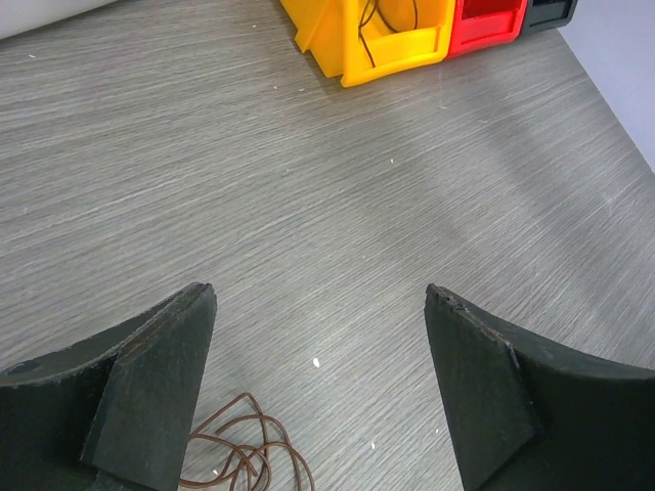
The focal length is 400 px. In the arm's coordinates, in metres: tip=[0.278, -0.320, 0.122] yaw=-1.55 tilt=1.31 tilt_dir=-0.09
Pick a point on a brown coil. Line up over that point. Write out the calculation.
Brown coil: pixel (244, 452)
Spot straight below the gripper: (254, 343)
Error right in the picture: about -0.001 m
Error up in the picture: about -0.059 m
Picture right, in the arm's axes = (cos(yaw), sin(yaw)) = (cos(-1.55), sin(-1.55)) = (0.021, -1.000)
Picture up, in the arm's axes = (-sin(yaw), cos(yaw)) = (1.000, 0.021)
Move = error right * picture right + error up * picture up = -0.001 * (0.021, -1.000) + (-0.059) * (1.000, 0.021) = (-0.059, 0.000) m
Target = tip + move = (0.278, -0.320) + (-0.059, 0.000) = (0.219, -0.320) m
Length of the move = sqrt((-0.059)^2 + 0.000^2) = 0.059 m
Lined up before the move (within 0.02 m)? 0.059 >= 0.02, so no
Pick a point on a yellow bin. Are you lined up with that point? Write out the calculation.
Yellow bin: pixel (360, 40)
Spot straight below the gripper: (254, 343)
Error right in the picture: about 0.047 m
Error up in the picture: about 0.205 m
Picture right, in the arm's axes = (cos(yaw), sin(yaw)) = (cos(-1.55), sin(-1.55)) = (0.021, -1.000)
Picture up, in the arm's axes = (-sin(yaw), cos(yaw)) = (1.000, 0.021)
Move = error right * picture right + error up * picture up = 0.047 * (0.021, -1.000) + 0.205 * (1.000, 0.021) = (0.206, -0.043) m
Target = tip + move = (0.278, -0.320) + (0.206, -0.043) = (0.484, -0.363) m
Length of the move = sqrt(0.206^2 + (-0.043)^2) = 0.210 m
Lined up (within 0.02 m)? 0.210 >= 0.02, so no
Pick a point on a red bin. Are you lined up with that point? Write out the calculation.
Red bin: pixel (485, 23)
Spot straight below the gripper: (254, 343)
Error right in the picture: about 0.181 m
Error up in the picture: about 0.293 m
Picture right, in the arm's axes = (cos(yaw), sin(yaw)) = (cos(-1.55), sin(-1.55)) = (0.021, -1.000)
Picture up, in the arm's axes = (-sin(yaw), cos(yaw)) = (1.000, 0.021)
Move = error right * picture right + error up * picture up = 0.181 * (0.021, -1.000) + 0.293 * (1.000, 0.021) = (0.297, -0.175) m
Target = tip + move = (0.278, -0.320) + (0.297, -0.175) = (0.575, -0.495) m
Length of the move = sqrt(0.297^2 + (-0.175)^2) = 0.345 m
Lined up (within 0.02 m)? 0.345 >= 0.02, so no
